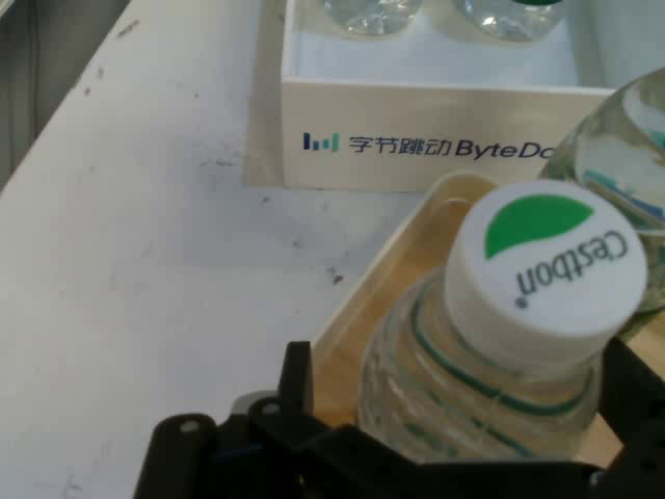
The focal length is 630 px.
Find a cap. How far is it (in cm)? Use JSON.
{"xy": [546, 274], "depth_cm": 11.3}
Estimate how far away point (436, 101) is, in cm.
28.8
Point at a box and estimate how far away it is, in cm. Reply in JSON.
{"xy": [384, 111], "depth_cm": 29.5}
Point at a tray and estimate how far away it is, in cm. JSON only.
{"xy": [417, 248], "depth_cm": 32.8}
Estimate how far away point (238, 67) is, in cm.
39.2
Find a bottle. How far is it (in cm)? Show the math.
Location: (506, 20)
Edges: (471, 20), (558, 20)
Size in the image = 558 − 471 = 87 px
Real size ≈ 5.5 cm
Distance = focal length × real size ÷ size in the image = 630 × 5.5 ÷ 87 = 39.8 cm
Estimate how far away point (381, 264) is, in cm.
31.0
